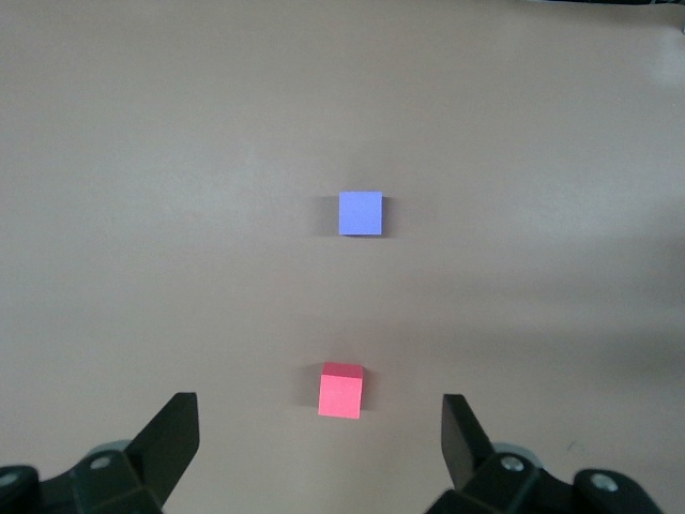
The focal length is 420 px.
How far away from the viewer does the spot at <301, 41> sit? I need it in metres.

0.629 metres

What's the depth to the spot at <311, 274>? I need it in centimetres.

65.5 centimetres

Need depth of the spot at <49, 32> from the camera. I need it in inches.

25.1 inches

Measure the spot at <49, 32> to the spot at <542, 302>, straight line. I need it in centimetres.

87.3 centimetres

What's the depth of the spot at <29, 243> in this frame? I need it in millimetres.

662 millimetres

